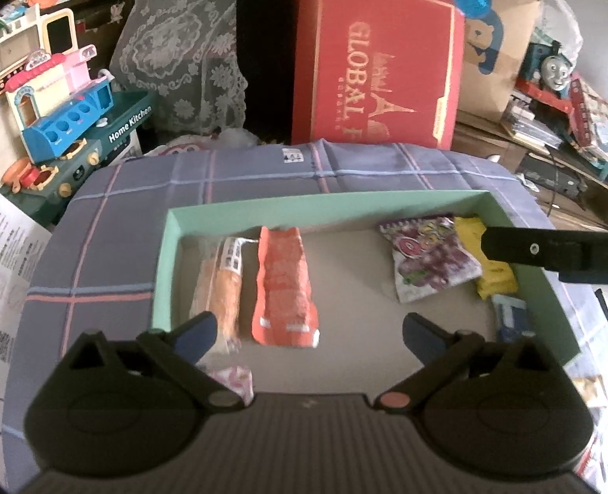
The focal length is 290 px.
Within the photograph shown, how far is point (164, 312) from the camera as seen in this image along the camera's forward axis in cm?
21.0

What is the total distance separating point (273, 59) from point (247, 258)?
59.8 cm

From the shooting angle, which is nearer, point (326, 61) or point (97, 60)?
point (326, 61)

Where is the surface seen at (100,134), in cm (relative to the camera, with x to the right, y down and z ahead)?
(-49.4, -27.0, 53.8)

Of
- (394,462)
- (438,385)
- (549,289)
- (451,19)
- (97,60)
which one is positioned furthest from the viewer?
(97,60)

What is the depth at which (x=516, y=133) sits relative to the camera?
0.56 m

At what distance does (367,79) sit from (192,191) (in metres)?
0.38

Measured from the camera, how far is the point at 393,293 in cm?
27.6

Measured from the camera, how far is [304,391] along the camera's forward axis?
213mm

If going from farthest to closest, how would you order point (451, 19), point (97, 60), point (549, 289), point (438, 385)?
1. point (97, 60)
2. point (451, 19)
3. point (549, 289)
4. point (438, 385)

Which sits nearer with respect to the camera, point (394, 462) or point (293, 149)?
point (394, 462)

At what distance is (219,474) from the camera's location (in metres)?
0.04

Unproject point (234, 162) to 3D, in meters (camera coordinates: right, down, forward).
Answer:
(-0.099, -0.119, 0.392)

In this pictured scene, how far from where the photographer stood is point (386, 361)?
23.2 cm

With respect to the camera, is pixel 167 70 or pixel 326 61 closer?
pixel 326 61

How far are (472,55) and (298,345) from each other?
68.6cm

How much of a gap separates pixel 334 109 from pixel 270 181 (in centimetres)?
23.9

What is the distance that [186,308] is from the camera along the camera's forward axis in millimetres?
241

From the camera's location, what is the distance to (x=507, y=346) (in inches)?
2.89

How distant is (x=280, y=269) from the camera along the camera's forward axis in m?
0.27

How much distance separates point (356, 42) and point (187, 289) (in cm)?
49.4

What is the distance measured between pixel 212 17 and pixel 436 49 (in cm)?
63.2

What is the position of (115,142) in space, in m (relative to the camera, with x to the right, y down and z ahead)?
(-0.470, -0.258, 0.579)
